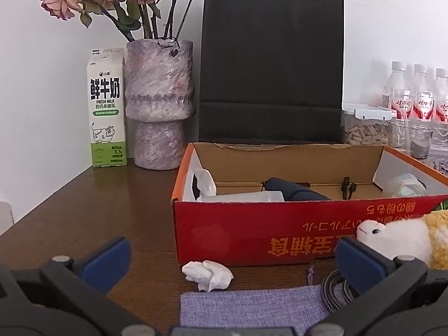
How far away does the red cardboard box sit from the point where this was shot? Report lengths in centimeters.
28.6 cm
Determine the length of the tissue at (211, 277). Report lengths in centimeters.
4.0 cm
